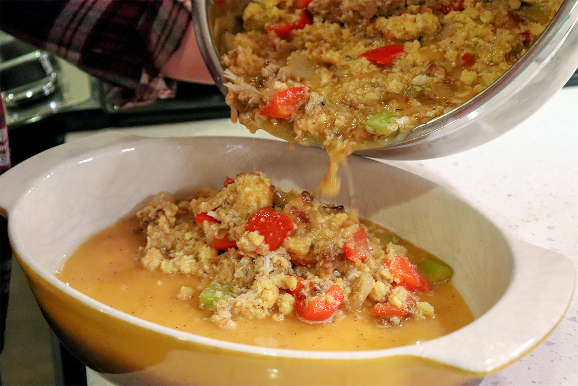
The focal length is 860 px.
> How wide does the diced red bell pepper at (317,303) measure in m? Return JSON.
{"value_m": 0.025}
